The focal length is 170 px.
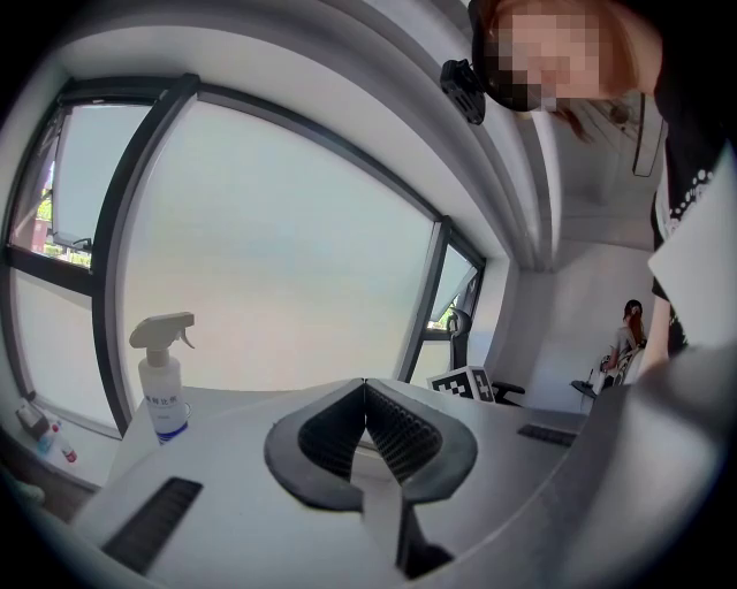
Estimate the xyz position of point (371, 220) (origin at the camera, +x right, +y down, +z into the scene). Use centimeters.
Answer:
(2.7, -42.2, 92.3)

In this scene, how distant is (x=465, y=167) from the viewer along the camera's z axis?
2.517 ft

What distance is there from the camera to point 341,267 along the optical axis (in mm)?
873

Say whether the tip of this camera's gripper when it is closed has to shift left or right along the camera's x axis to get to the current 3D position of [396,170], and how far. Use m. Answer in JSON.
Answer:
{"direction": "right", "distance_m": 0.157}

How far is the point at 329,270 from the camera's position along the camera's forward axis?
2.756 ft

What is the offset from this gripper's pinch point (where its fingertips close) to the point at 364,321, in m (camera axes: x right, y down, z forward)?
(-0.020, 0.100, 0.908)

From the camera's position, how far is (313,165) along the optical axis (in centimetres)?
69.0

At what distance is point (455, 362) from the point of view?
0.732 meters

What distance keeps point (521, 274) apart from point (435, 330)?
1890 mm

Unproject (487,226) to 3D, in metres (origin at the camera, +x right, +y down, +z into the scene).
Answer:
(0.862, -0.497, 1.042)

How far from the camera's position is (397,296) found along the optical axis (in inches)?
44.75

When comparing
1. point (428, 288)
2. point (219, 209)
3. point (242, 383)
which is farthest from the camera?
point (428, 288)

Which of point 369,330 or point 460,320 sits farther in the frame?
point 369,330

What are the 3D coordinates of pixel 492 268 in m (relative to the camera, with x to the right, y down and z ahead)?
(1.316, -0.285, 1.579)

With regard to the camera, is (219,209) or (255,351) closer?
(219,209)

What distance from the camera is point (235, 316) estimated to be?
62.6cm

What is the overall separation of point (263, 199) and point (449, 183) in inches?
36.04

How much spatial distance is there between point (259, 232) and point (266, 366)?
23.87 inches

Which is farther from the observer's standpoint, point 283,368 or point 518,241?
point 518,241

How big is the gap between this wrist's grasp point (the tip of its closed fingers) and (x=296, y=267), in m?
0.734

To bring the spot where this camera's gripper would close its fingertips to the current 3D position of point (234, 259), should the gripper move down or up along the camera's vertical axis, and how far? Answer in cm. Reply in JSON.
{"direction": "up", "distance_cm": 19.9}

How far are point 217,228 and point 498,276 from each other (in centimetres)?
216.6

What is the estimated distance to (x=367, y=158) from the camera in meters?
0.757

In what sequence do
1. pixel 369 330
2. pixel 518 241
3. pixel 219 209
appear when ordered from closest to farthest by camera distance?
1. pixel 219 209
2. pixel 369 330
3. pixel 518 241

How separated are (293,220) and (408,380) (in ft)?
4.029

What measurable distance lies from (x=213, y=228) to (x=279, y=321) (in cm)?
48.0

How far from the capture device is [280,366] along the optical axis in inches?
30.24
